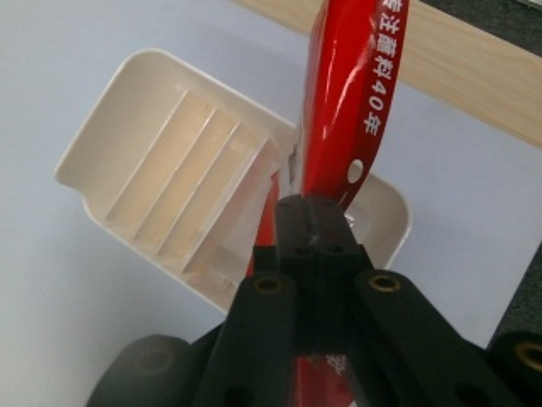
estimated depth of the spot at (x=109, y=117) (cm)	28.1
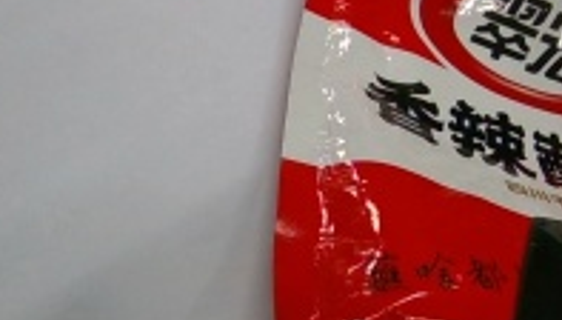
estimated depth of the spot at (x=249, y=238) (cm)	15.9
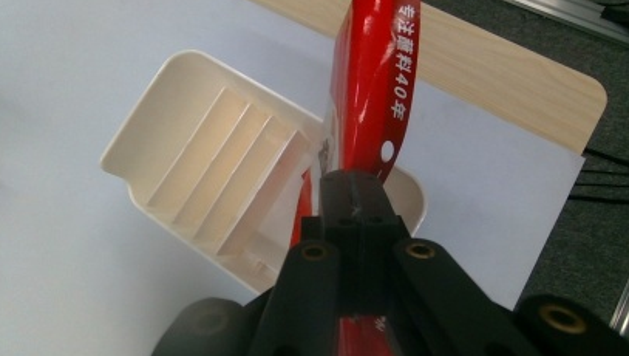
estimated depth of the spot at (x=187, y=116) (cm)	29.9
